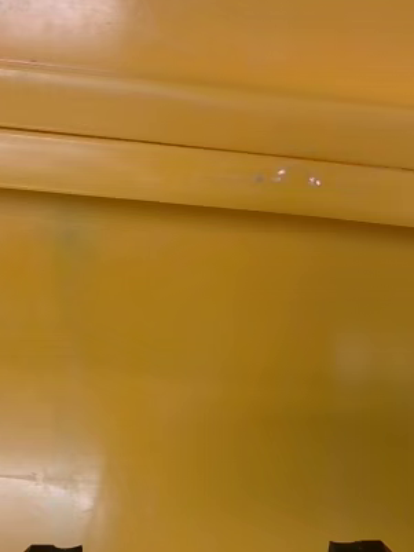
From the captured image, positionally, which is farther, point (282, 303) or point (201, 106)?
point (282, 303)

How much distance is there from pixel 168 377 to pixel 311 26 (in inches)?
5.81

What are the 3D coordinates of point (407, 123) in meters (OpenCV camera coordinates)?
(0.053, -0.040, 0.145)

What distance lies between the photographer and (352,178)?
14.8 centimetres

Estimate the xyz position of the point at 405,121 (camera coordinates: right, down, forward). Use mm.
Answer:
(53, -41, 145)

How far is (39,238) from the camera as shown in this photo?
0.215 m

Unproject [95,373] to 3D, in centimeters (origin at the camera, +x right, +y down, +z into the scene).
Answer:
(-4.8, 4.2, 23.1)

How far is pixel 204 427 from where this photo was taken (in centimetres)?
23.8

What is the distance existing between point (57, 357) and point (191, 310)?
0.061 m

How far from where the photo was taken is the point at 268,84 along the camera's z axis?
20.3 centimetres

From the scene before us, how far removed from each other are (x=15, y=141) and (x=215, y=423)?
14.8 centimetres

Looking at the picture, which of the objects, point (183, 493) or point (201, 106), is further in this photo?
point (183, 493)

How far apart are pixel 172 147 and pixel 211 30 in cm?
7.6

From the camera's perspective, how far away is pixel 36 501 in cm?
24.7

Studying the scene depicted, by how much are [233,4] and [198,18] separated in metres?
0.013

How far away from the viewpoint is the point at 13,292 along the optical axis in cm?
22.1

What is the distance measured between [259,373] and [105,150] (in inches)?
4.94

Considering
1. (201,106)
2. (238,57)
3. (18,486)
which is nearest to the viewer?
(201,106)

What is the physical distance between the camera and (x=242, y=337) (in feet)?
0.747

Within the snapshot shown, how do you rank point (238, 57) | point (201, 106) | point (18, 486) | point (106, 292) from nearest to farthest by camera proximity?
point (201, 106), point (238, 57), point (106, 292), point (18, 486)

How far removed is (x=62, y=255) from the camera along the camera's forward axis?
217mm

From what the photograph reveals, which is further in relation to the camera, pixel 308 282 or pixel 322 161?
pixel 308 282

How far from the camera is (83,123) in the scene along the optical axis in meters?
0.143
